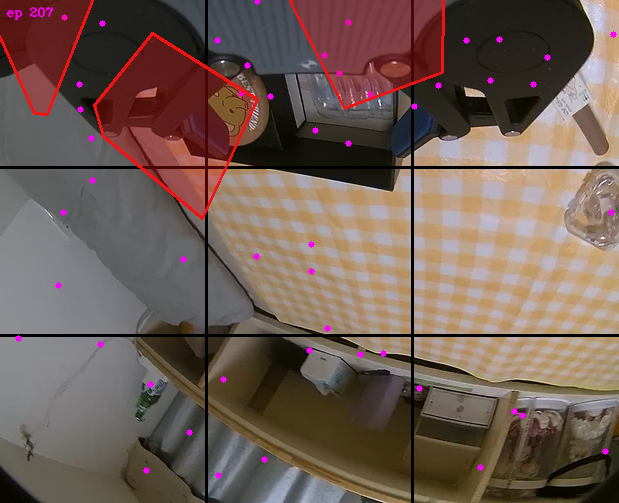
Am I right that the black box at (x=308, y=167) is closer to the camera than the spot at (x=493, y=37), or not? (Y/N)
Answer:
N
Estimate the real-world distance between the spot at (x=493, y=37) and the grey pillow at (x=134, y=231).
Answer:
57.0 centimeters
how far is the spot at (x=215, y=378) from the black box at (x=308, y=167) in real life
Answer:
68.0 centimeters
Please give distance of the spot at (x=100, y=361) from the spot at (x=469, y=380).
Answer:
102.5 centimeters
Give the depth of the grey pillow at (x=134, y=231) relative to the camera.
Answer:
47.2 centimeters
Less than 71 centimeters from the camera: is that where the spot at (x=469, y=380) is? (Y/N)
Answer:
Y
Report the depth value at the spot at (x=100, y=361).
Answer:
66.3 centimeters
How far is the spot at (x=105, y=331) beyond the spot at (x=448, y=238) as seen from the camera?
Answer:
41.2 centimeters
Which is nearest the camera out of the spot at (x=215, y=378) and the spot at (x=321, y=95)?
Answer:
the spot at (x=321, y=95)
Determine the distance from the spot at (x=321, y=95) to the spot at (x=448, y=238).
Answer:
19.0 centimeters
